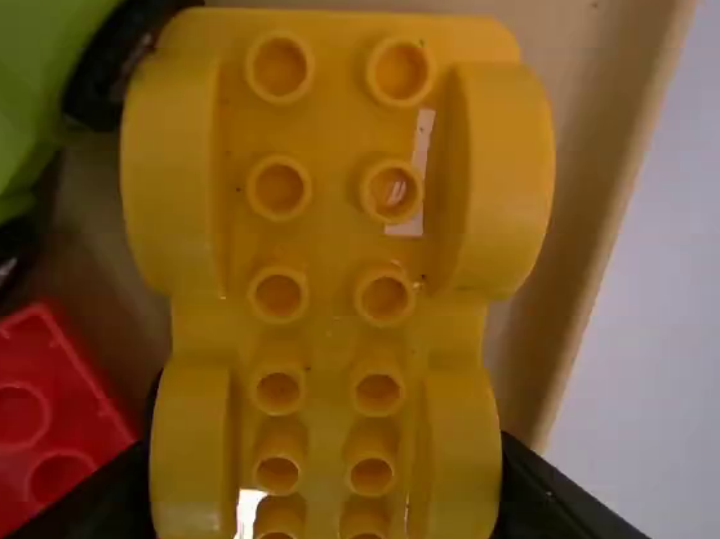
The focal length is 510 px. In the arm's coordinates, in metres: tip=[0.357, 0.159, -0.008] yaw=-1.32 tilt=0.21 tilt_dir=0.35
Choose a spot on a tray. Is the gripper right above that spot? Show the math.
Tray: pixel (599, 30)
Spot straight below the gripper: (321, 462)
Offset right in the image ≈ 0.050 m
Offset up in the image ≈ 0.077 m
Image right, in the arm's axes = (cos(yaw), sin(yaw)) = (cos(-1.32), sin(-1.32)) = (0.248, -0.969)
Image up, in the arm's axes = (-sin(yaw), cos(yaw)) = (0.969, 0.248)
Move = offset right × image right + offset up × image up = 0.050 × (0.248, -0.969) + 0.077 × (0.969, 0.248) = (0.087, -0.029) m
Target = tip + move = (0.357, 0.159) + (0.087, -0.029) = (0.444, 0.130) m
Length of the move = √(0.087² + (-0.029)²) = 0.092 m
Lined up (within 0.02 m)? 0.092 ≥ 0.02, so no
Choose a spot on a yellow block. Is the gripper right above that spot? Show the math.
Yellow block: pixel (327, 383)
Spot straight below the gripper: (321, 462)
Offset right in the image ≈ 0.002 m
Offset up in the image ≈ 0.019 m
Image right, in the arm's axes = (cos(yaw), sin(yaw)) = (cos(-1.32), sin(-1.32)) = (0.248, -0.969)
Image up, in the arm's axes = (-sin(yaw), cos(yaw)) = (0.969, 0.248)
Move = offset right × image right + offset up × image up = 0.002 × (0.248, -0.969) + 0.019 × (0.969, 0.248) = (0.019, 0.003) m
Target = tip + move = (0.357, 0.159) + (0.019, 0.003) = (0.376, 0.162) m
Length of the move = √(0.019² + 0.003²) = 0.019 m
Lined up (within 0.02 m)? 0.019 < 0.02, so yes
